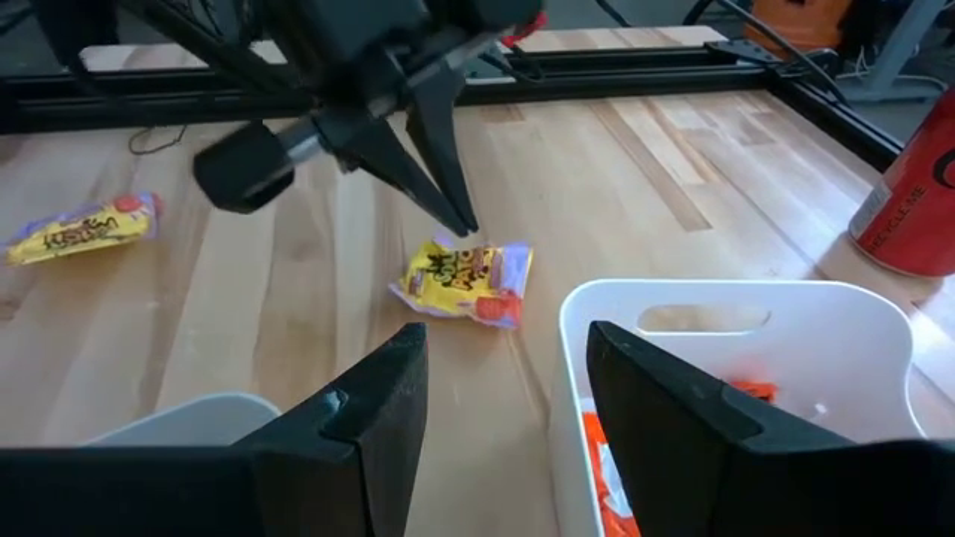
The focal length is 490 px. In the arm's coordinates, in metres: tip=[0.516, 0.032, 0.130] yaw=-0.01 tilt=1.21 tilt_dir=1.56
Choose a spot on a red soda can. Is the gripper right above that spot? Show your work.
Red soda can: pixel (903, 221)
Going straight down, the gripper lands: below the image
Gap right in the image: about 0.256 m
Gap up in the image: about 0.176 m
Image right, in the arm's axes = (cos(yaw), sin(yaw)) = (cos(-0.01), sin(-0.01)) = (1.000, -0.010)
Image up, in the arm's axes = (-sin(yaw), cos(yaw)) = (0.010, 1.000)
Move = gap right * image right + gap up * image up = 0.256 * (1.000, -0.010) + 0.176 * (0.010, 1.000) = (0.258, 0.173) m
Target = tip + move = (0.516, 0.032) + (0.258, 0.173) = (0.774, 0.205) m
Distance to move = sqrt(0.258^2 + 0.173^2) = 0.311 m
Lined up (within 0.02 m)? 0.311 >= 0.02, so no
